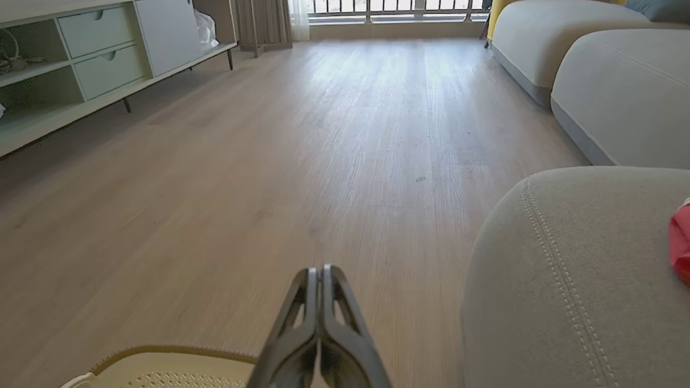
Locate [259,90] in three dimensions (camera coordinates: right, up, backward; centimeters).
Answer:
(-47.0, 56.8, -208.1)

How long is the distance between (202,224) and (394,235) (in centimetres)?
49.7

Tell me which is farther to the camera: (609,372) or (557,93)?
(557,93)

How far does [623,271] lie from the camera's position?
11.96 inches

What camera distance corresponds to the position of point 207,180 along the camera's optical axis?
1189 millimetres

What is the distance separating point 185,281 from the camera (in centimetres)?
78.4

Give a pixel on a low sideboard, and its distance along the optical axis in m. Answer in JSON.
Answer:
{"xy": [19, 71], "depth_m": 1.160}

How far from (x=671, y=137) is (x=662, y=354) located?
746 mm

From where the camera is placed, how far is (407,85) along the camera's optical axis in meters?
2.034

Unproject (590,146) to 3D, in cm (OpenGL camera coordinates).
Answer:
(70.0, 13.4, -113.4)

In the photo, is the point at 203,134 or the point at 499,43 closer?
the point at 203,134

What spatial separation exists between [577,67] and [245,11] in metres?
2.428

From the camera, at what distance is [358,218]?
98.4cm

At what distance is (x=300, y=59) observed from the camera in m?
2.702

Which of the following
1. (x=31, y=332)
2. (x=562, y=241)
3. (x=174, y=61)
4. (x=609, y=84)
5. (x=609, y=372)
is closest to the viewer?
(x=609, y=372)

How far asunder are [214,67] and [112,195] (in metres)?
1.734

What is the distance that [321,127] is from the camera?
1546 millimetres

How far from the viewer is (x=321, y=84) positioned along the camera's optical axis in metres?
2.106
